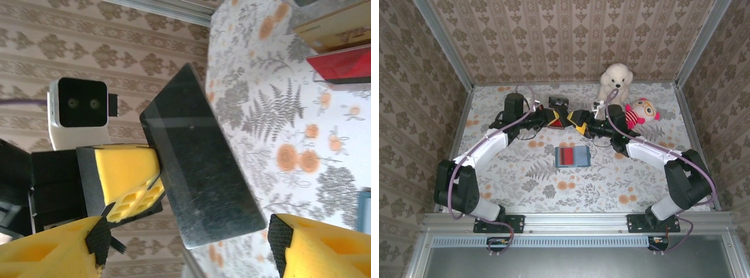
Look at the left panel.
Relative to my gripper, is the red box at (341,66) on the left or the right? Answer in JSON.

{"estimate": "right"}

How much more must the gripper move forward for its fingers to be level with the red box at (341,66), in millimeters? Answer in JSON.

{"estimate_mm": 160}

